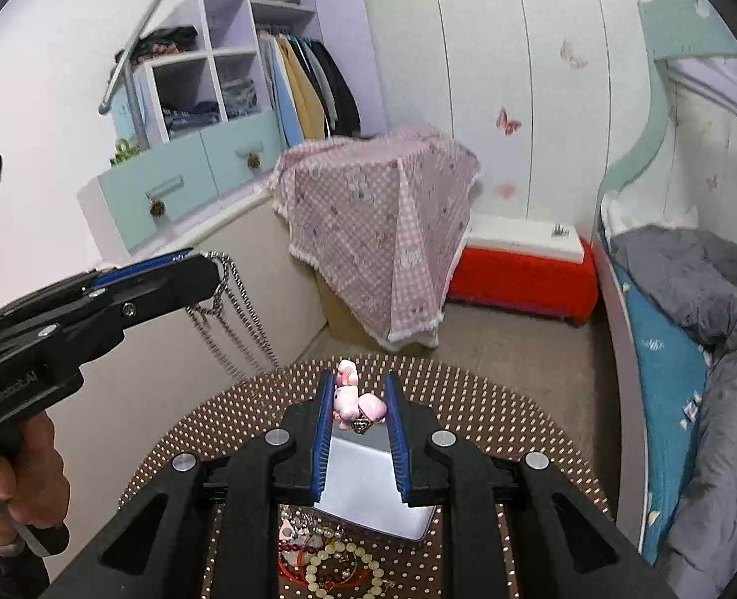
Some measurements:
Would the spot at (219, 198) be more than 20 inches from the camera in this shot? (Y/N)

Y

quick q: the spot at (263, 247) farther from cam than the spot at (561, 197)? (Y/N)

N

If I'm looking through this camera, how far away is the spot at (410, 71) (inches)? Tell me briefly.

Somewhere near 46.0 inches.

